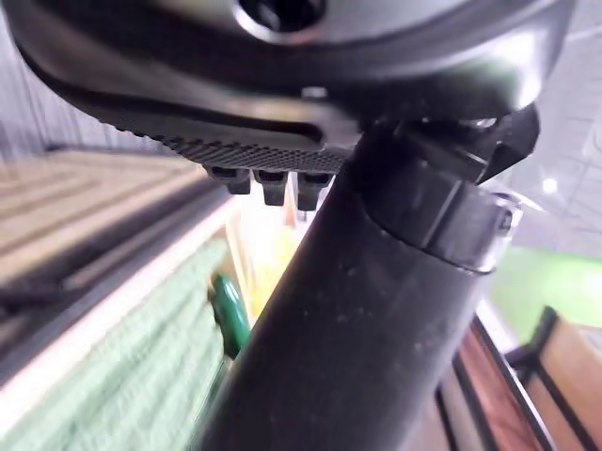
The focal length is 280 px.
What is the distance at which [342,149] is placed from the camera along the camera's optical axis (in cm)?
6.7

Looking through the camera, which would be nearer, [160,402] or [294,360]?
[294,360]

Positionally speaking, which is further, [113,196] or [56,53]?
[113,196]

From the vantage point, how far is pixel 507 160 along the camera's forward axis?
0.225 ft

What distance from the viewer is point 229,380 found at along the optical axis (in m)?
0.070

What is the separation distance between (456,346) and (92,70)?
0.085 metres

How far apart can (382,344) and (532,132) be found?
0.059 meters

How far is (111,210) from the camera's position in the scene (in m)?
0.432

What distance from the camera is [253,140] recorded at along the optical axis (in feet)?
0.210

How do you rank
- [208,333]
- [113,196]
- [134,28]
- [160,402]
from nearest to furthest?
1. [134,28]
2. [160,402]
3. [208,333]
4. [113,196]

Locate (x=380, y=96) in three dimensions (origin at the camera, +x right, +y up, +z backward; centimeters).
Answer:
(1.1, 2.4, -4.6)

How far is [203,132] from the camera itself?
2.36 inches

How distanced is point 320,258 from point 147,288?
249 mm

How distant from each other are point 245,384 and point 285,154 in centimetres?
5.7

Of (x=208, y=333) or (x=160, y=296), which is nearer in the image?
(x=160, y=296)

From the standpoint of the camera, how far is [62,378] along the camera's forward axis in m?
0.177

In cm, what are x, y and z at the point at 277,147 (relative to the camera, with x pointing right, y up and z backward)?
(-0.9, 2.3, -6.8)

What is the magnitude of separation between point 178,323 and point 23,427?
13.6cm

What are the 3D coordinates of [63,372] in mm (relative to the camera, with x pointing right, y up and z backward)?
(-158, -83, -176)

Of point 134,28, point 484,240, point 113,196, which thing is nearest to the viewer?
point 134,28

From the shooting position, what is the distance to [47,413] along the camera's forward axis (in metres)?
0.170

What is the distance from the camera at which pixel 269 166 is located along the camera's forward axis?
0.088 metres

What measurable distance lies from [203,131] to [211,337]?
33.8 centimetres
